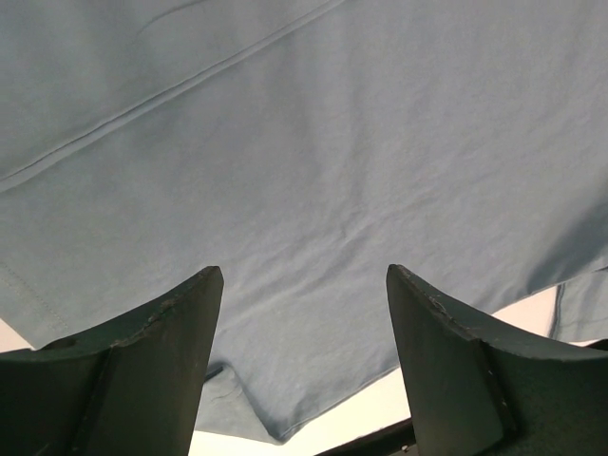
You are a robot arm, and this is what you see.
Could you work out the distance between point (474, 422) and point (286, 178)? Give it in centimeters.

Around 16.7 centimeters.

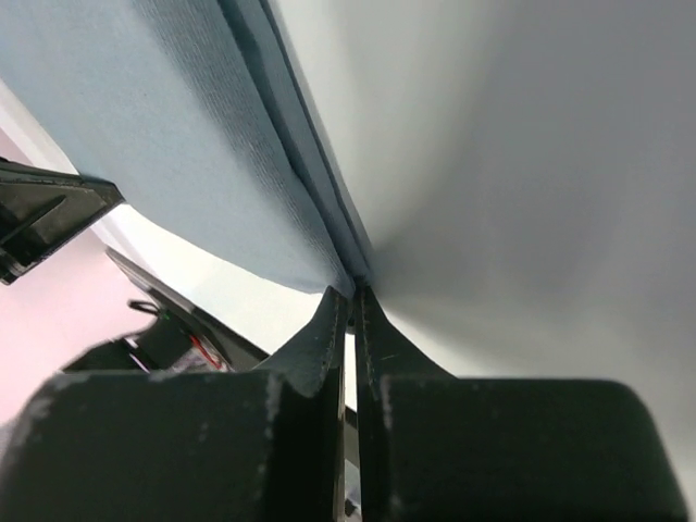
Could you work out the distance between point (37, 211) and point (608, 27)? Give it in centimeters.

Around 34.5 centimeters.

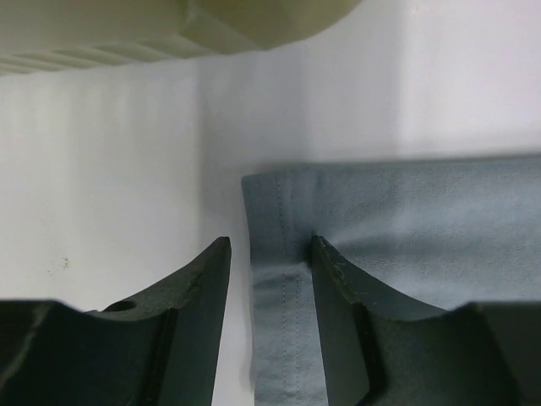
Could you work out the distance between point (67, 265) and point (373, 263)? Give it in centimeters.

Around 16.5 centimeters.

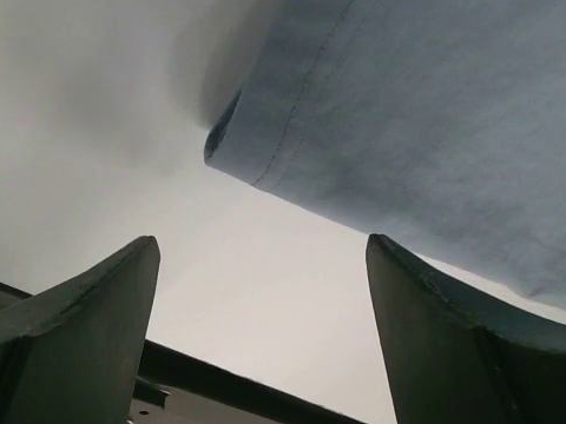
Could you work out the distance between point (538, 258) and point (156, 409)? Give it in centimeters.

Around 24.8 centimeters.

